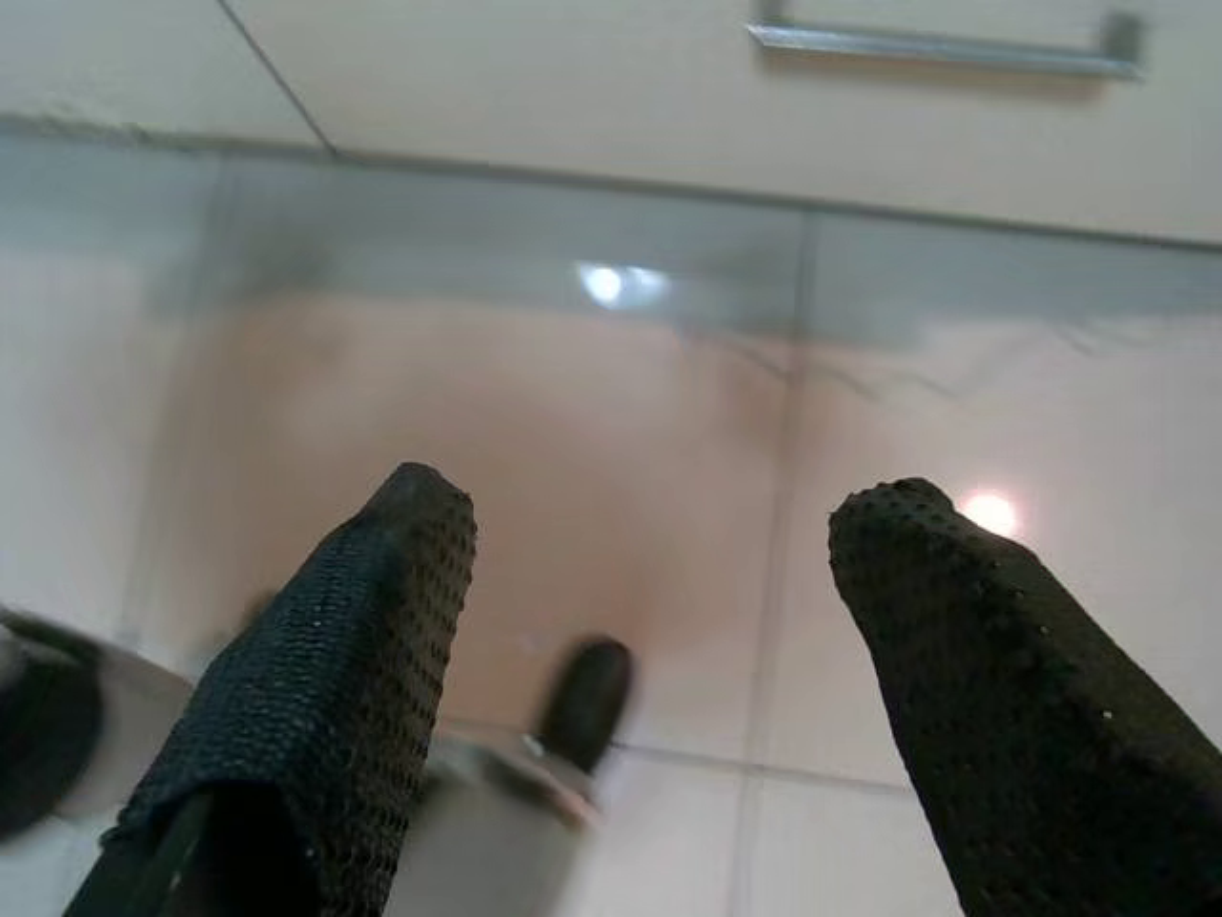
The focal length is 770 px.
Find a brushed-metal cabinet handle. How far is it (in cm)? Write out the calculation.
Position in the image: (1117, 56)
Edge pixels: (764, 46), (1140, 46)
Apparent span = 1140 - 764 = 376 px
Actual span: about 19.5 cm
Depth = focal length * actual span / apparent span = 770 * 19.5 / 376 = 39.9 cm
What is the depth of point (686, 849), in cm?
62.9
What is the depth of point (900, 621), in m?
0.085
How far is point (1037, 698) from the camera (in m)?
0.062
